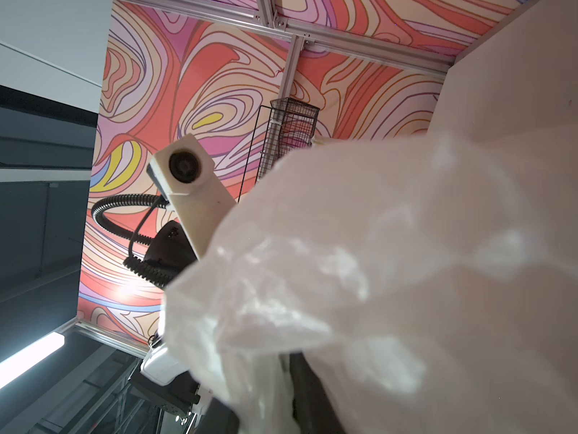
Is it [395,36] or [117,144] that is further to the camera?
[117,144]

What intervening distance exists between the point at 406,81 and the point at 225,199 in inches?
26.81

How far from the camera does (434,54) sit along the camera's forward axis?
623 mm

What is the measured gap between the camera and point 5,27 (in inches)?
43.99

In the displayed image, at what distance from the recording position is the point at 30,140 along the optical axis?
1.95 meters

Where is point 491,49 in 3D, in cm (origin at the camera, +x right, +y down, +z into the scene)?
(35.4, -27.6, 45.9)

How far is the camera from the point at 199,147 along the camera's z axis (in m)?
0.16

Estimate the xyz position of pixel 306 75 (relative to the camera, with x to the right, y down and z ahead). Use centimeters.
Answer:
(4.3, -36.7, 67.6)

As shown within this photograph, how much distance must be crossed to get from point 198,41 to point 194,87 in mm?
120

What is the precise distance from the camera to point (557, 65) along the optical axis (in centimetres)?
32.1

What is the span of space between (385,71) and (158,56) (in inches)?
25.50

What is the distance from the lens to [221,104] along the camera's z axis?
0.70 m

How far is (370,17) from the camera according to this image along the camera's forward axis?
1.849ft

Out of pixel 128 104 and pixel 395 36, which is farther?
pixel 128 104

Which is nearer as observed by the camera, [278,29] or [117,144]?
[278,29]

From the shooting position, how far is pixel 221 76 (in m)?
0.69

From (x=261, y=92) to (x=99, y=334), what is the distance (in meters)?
0.93

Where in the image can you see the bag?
(386,263)
